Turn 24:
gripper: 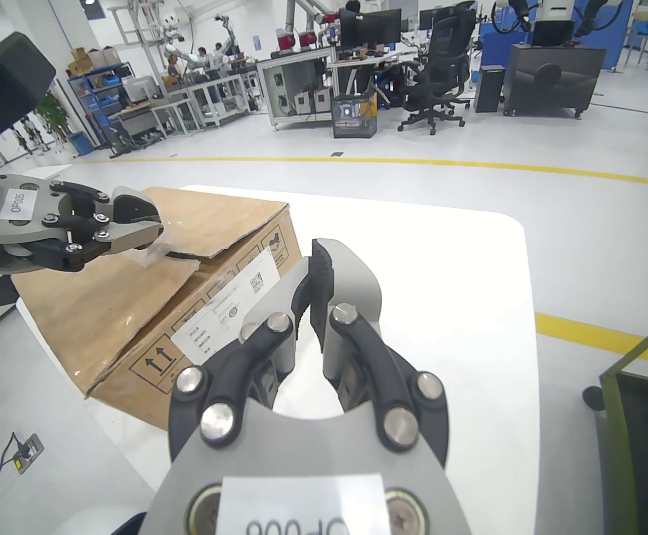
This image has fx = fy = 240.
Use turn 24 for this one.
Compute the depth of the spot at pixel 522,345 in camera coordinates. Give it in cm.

27.2

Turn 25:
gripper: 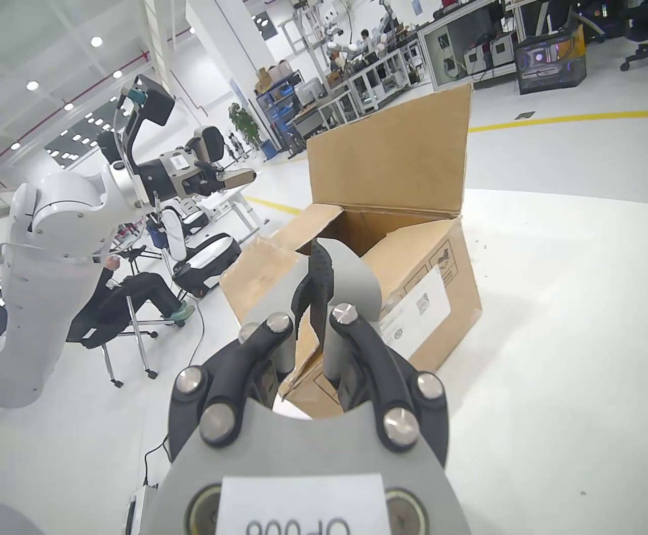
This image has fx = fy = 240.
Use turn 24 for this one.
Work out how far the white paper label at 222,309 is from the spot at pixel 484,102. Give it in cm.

395.2

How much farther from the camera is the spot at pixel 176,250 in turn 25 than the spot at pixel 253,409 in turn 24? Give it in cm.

216.7

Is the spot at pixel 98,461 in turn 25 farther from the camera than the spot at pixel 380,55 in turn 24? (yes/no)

No

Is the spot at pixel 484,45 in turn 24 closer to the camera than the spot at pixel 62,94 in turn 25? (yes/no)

Yes

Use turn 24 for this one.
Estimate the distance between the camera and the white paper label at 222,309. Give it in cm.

23.5

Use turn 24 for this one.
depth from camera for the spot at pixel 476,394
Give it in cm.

24.5

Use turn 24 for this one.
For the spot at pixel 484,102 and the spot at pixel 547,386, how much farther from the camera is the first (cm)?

209.5

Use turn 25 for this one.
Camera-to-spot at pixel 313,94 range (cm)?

519.5

